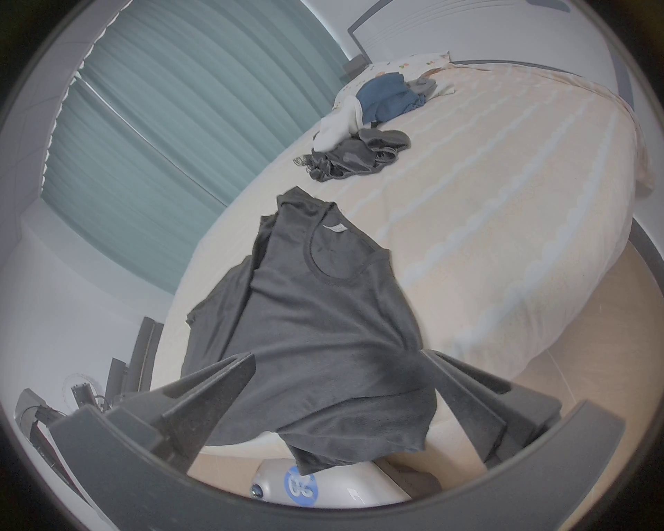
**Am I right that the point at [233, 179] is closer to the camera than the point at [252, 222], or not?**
no

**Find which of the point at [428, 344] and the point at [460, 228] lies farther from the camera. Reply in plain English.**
The point at [460, 228] is more distant.

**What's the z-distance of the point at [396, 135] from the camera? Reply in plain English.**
About 27.3 cm.

